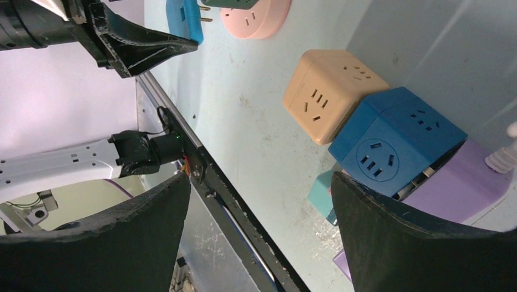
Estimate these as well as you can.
[INFO] the tan cube at <332, 92> sideways distance from gripper: right: 0.05 m
[INFO] end effector tip to the blue cube at <396, 140> distance: 0.09 m
